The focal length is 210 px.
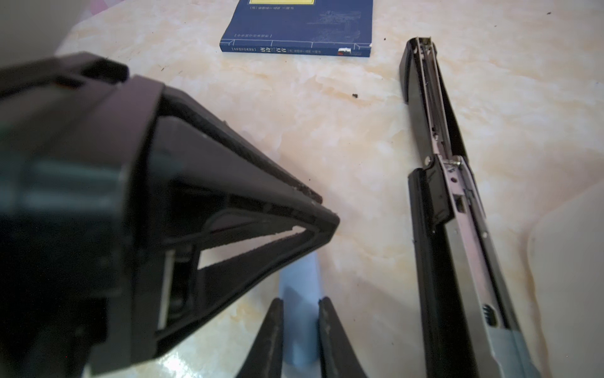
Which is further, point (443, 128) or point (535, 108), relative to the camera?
point (535, 108)

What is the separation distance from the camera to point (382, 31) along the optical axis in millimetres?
269

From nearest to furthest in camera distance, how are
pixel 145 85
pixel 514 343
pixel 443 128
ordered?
pixel 145 85 → pixel 514 343 → pixel 443 128

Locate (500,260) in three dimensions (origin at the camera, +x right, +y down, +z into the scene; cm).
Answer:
(12.7, 4.3, 13.4)

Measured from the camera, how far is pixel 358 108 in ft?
0.68

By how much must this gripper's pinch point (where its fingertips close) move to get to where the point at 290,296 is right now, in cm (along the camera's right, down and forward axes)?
(-0.3, -0.3, 0.5)

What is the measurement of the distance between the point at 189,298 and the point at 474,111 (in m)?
0.26

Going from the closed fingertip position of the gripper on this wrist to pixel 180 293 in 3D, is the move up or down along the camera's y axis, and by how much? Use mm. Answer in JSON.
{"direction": "up", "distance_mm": 21}

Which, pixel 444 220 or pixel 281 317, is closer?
pixel 281 317

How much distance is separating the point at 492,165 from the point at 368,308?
14.5 centimetres

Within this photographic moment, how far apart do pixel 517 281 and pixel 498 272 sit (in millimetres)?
44

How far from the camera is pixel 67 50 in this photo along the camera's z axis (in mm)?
298

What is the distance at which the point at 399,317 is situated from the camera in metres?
0.12

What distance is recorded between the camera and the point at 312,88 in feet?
0.74

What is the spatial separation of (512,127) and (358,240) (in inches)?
6.71

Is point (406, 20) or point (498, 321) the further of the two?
point (406, 20)

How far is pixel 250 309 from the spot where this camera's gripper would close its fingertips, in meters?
0.05

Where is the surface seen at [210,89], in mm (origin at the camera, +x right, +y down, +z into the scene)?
(-100, -103, 236)

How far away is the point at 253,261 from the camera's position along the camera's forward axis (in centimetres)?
8.5

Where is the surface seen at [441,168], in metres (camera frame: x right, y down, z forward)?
(0.091, -0.012, 0.136)

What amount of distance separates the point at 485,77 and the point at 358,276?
0.23 meters

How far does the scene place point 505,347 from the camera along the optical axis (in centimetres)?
8.9

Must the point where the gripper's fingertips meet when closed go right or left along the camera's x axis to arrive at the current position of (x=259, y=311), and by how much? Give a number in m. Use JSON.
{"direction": "left", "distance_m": 0.024}

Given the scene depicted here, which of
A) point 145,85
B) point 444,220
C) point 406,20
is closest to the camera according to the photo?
point 145,85

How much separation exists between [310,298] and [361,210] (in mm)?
78

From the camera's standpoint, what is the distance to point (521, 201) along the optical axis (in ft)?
0.50

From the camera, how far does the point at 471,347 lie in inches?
3.87
